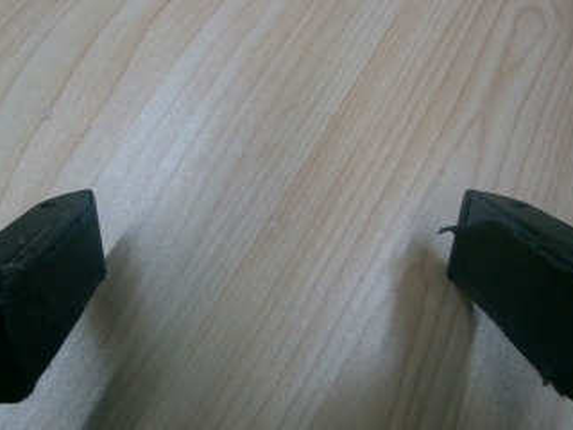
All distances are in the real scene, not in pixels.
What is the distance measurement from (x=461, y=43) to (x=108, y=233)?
12.5cm

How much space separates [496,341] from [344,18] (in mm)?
107

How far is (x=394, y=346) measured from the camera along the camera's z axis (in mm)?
94

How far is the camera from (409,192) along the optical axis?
0.360 ft

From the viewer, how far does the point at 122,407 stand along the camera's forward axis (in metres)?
0.083

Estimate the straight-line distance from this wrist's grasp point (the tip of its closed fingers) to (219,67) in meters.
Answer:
0.053

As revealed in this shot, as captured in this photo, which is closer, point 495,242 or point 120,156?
point 495,242

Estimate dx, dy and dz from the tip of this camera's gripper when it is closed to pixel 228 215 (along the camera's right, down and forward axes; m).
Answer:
(-0.014, -0.002, -0.010)

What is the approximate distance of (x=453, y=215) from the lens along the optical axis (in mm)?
108

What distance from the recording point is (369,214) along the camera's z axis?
10.6 centimetres

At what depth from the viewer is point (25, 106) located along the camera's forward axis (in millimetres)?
110

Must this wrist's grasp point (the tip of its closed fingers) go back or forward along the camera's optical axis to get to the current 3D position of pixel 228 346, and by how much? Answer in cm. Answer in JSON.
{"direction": "back", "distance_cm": 2.2}

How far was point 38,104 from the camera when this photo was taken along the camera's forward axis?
0.110 m

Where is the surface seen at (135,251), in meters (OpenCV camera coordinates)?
(-0.039, 0.009, 0.096)

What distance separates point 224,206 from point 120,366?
4.6 centimetres

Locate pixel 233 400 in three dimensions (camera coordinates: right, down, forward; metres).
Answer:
(-0.012, 0.041, 0.086)

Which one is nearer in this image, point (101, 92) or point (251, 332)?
point (251, 332)

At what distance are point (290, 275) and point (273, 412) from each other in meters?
0.032

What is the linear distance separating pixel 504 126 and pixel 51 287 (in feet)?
0.413

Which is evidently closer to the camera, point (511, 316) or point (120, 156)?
point (511, 316)

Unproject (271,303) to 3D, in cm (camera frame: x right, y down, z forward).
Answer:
(-0.4, 2.2, 9.5)

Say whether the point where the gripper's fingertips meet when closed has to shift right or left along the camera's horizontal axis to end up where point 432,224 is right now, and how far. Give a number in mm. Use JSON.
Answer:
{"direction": "right", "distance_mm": 39}

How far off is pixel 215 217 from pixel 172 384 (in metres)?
0.042

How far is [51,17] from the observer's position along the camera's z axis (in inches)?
4.87

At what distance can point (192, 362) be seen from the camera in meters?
0.088
